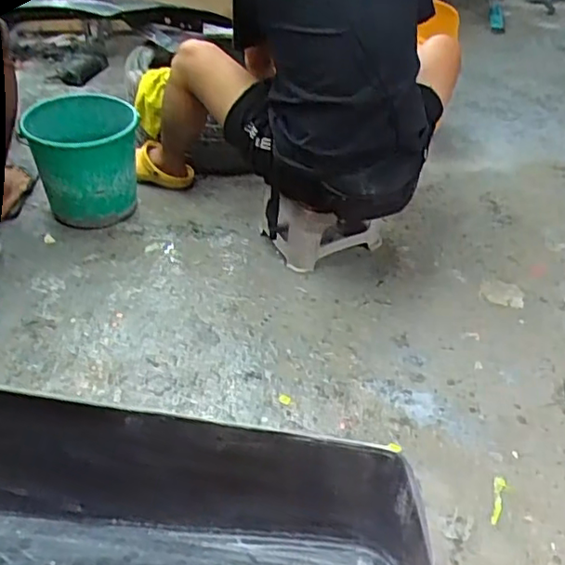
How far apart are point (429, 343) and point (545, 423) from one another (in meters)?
0.283

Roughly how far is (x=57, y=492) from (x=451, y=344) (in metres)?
1.243

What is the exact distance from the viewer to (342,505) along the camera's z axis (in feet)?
0.894

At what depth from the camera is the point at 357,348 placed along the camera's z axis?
4.375ft

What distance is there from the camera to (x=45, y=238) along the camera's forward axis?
1.550 meters

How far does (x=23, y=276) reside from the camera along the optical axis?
143.5 cm

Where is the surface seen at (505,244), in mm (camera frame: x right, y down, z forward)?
(606, -102, 1623)

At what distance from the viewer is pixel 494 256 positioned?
158.0cm

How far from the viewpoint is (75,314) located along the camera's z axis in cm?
136.5

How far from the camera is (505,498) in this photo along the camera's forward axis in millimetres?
1082

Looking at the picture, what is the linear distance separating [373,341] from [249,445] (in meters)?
1.131

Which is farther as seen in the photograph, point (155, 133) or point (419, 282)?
point (155, 133)

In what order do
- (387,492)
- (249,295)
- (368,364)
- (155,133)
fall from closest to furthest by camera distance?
(387,492), (368,364), (249,295), (155,133)

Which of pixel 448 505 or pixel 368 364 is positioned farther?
pixel 368 364

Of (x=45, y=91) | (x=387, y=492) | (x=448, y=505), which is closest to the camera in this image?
(x=387, y=492)

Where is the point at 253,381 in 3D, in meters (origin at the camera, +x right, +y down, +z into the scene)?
(-0.061, 0.208, 1.257)

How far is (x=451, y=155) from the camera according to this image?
1926mm

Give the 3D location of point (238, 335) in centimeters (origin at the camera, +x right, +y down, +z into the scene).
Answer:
(-10.0, 11.9, 135.1)

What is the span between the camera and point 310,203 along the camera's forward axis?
1.351 metres

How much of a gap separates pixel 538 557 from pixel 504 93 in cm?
182.8

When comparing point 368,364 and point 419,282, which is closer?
point 368,364

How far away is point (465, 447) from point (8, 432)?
1.110 meters

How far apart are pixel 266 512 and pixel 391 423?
0.995 m
